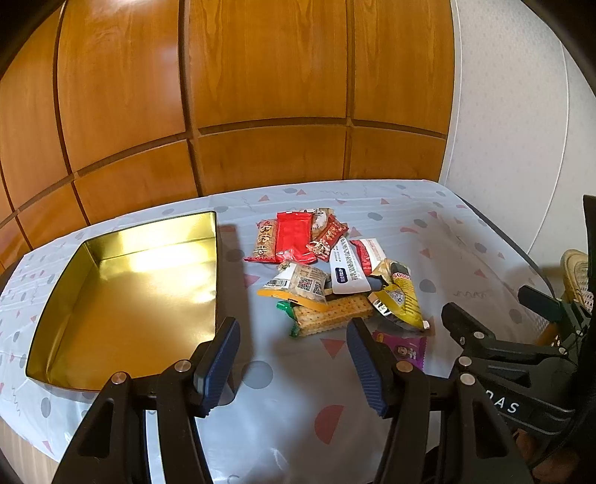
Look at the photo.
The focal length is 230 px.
The cracker pack @ 333,317 is less than 55 cm from camera, true?
yep
Work out how far the spot at pixel 317,138 is from the camera's viewpoint. [cm] Round it. Just the number.
52
depth check: the spot at pixel 297,126 vs the red packet @ 294,234, which is farther
spot at pixel 297,126
How far does the camera sit from the spot at pixel 465,264? [cm] Round it. Just the number.
32
Please report how much more distance separates the camera from the spot at pixel 281,124 than from the spot at pixel 386,304. [cm] Round it. Just the number.
25
Estimate how far from the lens the empty gold-lined tin @ 123,294 is. [cm] Round it. Just the number.
27
depth of the spot at pixel 297,62
[cm] Round it. Just the number.
38
